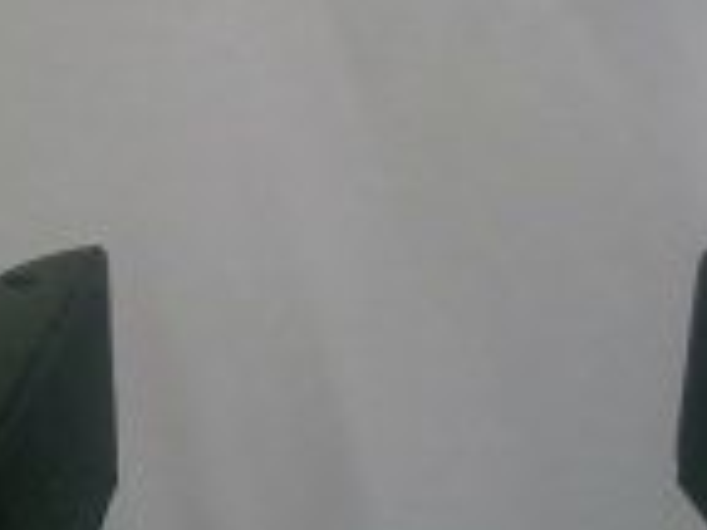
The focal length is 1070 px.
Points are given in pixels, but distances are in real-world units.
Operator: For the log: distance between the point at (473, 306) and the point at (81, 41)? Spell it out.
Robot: ten centimetres
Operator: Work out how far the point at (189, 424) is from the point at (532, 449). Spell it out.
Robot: six centimetres
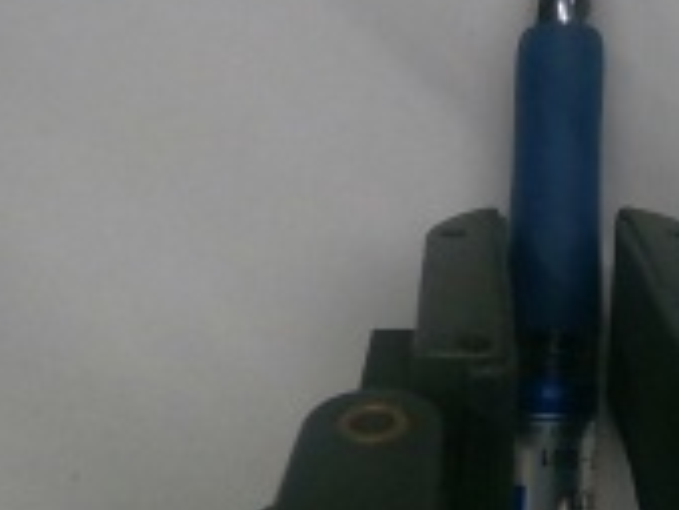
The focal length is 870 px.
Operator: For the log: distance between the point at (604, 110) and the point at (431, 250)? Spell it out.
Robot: four centimetres
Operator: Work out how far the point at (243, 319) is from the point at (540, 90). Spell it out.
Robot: five centimetres
